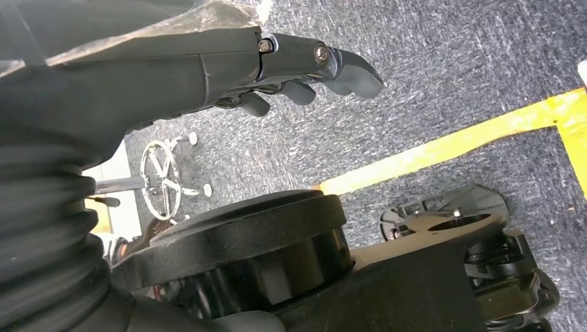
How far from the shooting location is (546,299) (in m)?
0.172

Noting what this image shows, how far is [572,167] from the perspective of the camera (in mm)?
431

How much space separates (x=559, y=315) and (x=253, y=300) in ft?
1.806

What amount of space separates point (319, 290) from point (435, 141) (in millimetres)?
507

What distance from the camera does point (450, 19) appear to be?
534mm

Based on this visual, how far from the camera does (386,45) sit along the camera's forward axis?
2.008ft

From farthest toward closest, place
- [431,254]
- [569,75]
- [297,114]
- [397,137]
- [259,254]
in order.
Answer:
[297,114]
[397,137]
[569,75]
[431,254]
[259,254]

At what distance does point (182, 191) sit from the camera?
1083 mm

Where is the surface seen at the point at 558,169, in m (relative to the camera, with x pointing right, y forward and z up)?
(0.394, 0.441, -0.009)

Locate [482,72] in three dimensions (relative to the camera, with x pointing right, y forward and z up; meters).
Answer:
(0.319, 0.503, 0.154)

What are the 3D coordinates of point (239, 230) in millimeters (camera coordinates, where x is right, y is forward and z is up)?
(-21, 116, -26)

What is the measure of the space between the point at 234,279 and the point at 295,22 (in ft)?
2.545

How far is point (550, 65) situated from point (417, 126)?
8.30 inches

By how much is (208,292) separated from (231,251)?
0.020 m

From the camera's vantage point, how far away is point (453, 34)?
0.532 metres

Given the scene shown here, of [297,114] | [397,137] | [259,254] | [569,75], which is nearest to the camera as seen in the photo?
[259,254]

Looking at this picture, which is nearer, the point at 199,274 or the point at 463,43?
the point at 199,274

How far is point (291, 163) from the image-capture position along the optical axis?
2.536 feet

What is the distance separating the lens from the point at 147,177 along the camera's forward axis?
1.100 meters

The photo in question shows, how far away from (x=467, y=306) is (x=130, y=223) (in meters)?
1.402

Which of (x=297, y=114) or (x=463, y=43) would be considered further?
(x=297, y=114)

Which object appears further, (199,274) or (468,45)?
(468,45)

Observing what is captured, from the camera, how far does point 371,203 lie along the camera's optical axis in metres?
0.631
